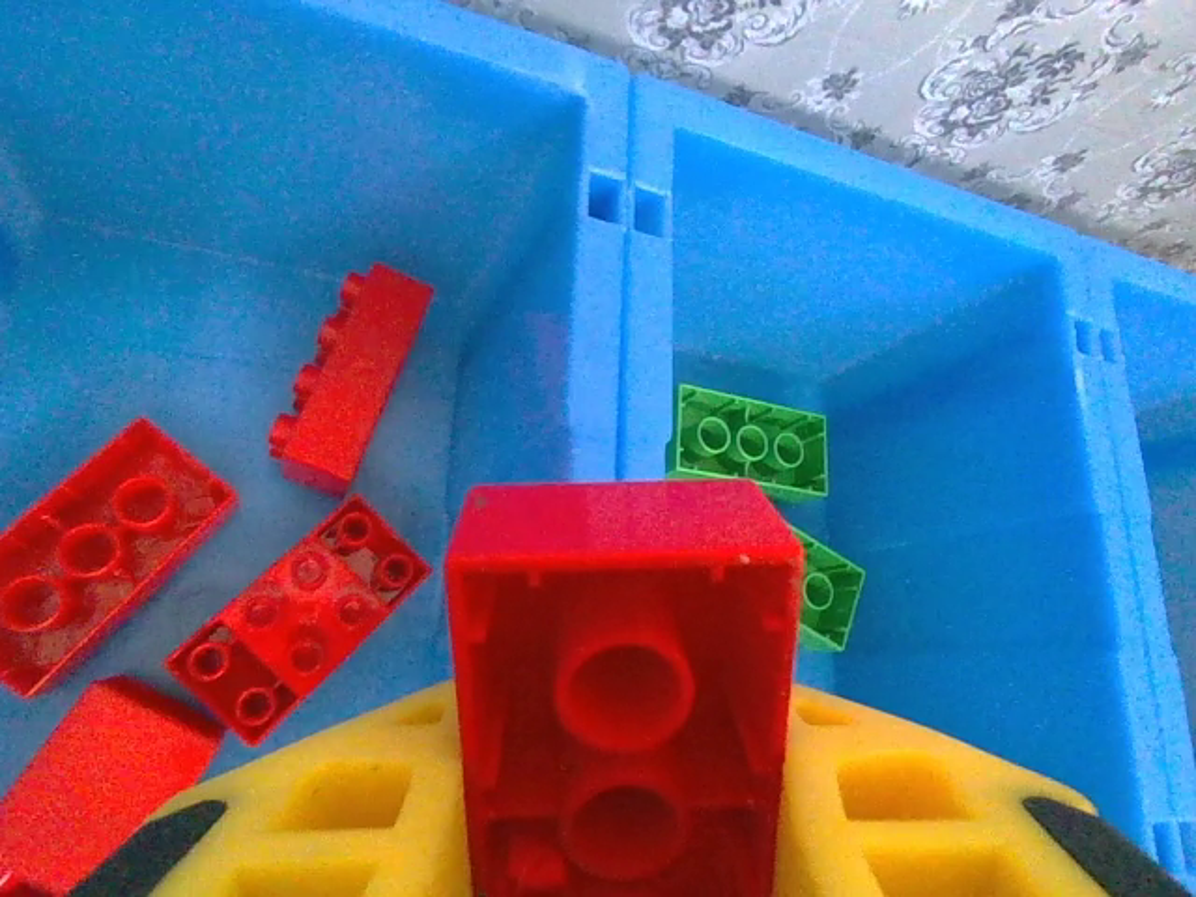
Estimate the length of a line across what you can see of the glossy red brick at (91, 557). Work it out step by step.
True span ≈ 3.3 cm
Edges: (41, 503), (136, 606)
Span in pixels = √((136 − 41)² + (606 − 503)²) = 140 px
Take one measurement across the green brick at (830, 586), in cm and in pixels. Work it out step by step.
True span ≈ 3.6 cm
Edges: (827, 549), (836, 651)
Span in pixels = √((836 − 827)² + (651 − 549)²) = 102 px
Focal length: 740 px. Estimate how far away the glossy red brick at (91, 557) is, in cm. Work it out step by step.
Distance = focal length × true span / span in pixels = 740 × 3.3 / 140 = 17.4 cm
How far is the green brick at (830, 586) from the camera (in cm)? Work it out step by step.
Distance = focal length × true span / span in pixels = 740 × 3.6 / 102 = 26.1 cm
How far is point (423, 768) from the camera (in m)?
0.069
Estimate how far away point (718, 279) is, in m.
0.229
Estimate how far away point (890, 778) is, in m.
0.070
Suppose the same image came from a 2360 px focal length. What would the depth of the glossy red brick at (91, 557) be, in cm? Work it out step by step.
Distance = focal length × true span / span in pixels = 2360 × 3.3 / 140 = 55.6 cm
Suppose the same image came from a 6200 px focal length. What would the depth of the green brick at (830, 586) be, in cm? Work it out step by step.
Distance = focal length × true span / span in pixels = 6200 × 3.6 / 102 = 218.8 cm
